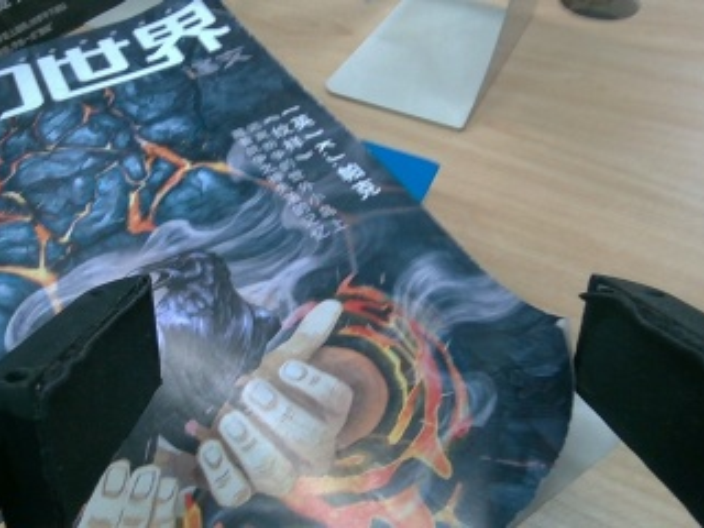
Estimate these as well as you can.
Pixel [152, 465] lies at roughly 10.3 centimeters from the camera.
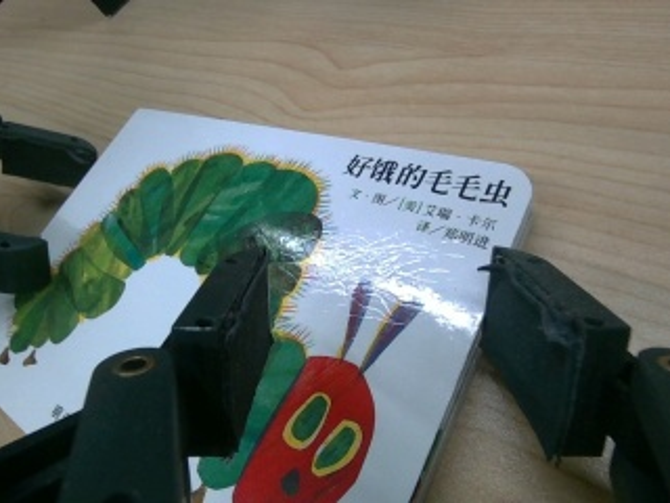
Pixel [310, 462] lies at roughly 10.5 centimeters from the camera.
